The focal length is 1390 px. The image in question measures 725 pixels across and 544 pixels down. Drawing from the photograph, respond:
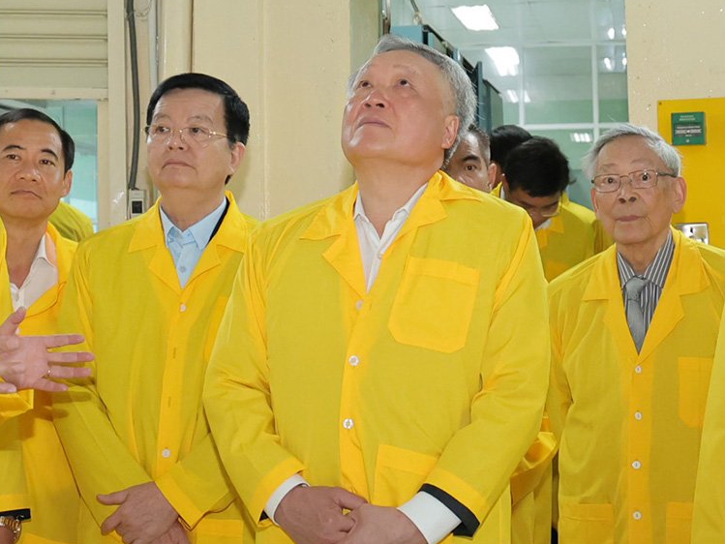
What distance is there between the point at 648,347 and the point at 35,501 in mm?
1611

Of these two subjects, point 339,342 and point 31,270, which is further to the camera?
point 31,270

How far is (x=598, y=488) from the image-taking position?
3.76m

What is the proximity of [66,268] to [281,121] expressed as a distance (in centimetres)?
119

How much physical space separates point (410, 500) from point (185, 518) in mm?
716

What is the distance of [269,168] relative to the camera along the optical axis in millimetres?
4611

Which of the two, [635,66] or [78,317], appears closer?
[78,317]

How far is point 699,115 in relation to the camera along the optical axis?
14.6 feet

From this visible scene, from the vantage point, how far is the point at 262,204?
4598 millimetres

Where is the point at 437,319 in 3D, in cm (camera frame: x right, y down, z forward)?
(14, 9, 271)

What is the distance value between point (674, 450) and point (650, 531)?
21cm

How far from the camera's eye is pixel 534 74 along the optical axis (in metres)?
15.2

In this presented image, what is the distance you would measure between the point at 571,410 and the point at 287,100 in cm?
145

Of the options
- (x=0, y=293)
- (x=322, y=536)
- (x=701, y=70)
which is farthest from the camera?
(x=701, y=70)

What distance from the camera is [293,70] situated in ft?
15.1

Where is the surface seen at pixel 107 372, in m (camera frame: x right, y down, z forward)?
(-0.61, 0.24, 3.31)

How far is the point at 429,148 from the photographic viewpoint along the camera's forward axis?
9.34ft

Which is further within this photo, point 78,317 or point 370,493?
point 78,317

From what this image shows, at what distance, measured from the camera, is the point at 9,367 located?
6.62ft

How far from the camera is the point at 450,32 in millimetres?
12262

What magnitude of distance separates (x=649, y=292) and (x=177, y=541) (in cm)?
142

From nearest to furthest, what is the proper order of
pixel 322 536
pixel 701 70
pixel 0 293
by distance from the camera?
pixel 322 536
pixel 0 293
pixel 701 70

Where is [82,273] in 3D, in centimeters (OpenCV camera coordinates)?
(-69, 1, 339)
